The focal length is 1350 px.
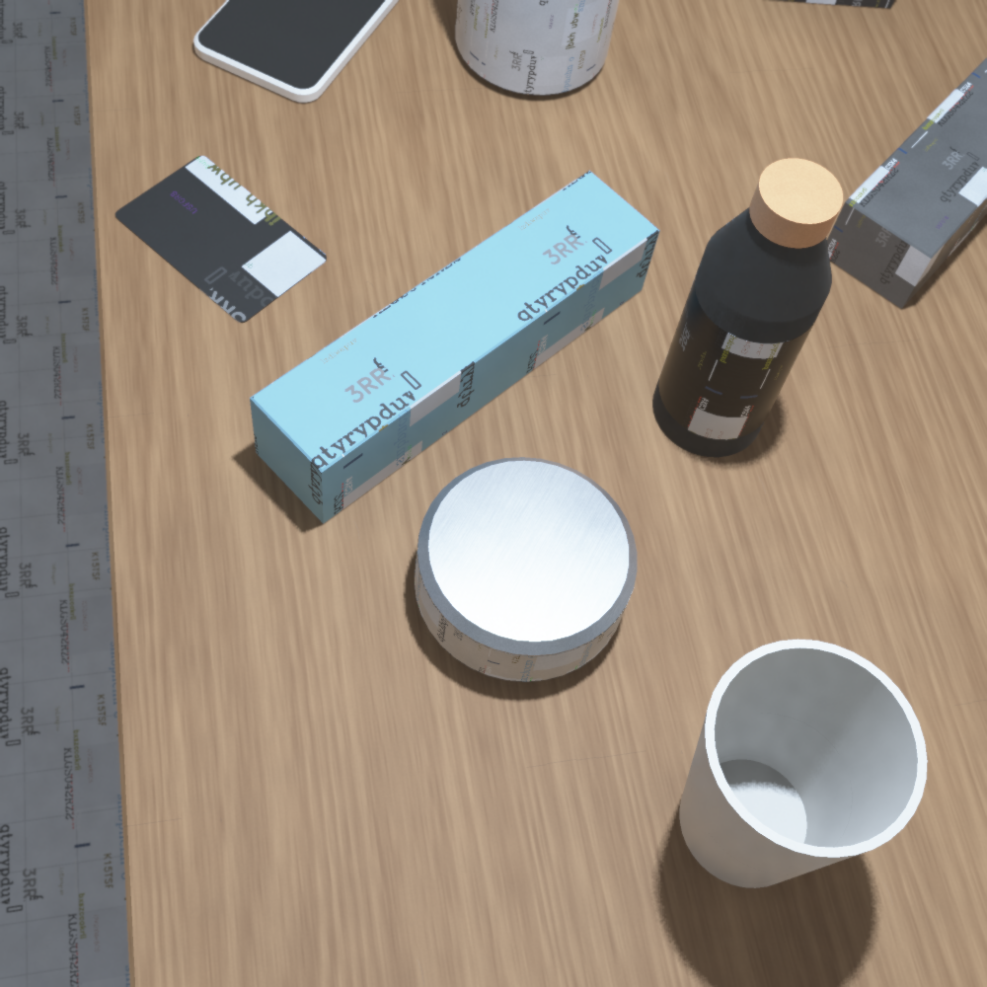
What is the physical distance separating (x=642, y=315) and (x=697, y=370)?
86 mm

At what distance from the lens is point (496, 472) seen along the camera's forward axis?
53.0cm

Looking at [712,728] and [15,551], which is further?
[15,551]

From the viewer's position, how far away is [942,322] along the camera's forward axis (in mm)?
632

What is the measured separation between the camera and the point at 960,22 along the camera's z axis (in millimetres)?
736

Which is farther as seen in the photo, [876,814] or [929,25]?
[929,25]

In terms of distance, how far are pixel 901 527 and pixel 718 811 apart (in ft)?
0.637

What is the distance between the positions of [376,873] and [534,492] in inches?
6.09

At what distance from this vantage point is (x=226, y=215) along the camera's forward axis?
2.042 ft

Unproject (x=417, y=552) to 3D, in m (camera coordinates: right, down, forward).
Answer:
(-0.029, 0.022, 0.514)

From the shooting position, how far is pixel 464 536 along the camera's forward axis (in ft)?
1.688

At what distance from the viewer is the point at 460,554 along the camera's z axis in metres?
0.511

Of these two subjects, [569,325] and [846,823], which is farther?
[569,325]

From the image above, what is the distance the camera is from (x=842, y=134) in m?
0.686

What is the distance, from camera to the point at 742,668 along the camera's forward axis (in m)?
0.441

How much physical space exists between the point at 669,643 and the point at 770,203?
177 mm

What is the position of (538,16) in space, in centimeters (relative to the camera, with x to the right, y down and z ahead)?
(2.1, -22.2, 62.9)
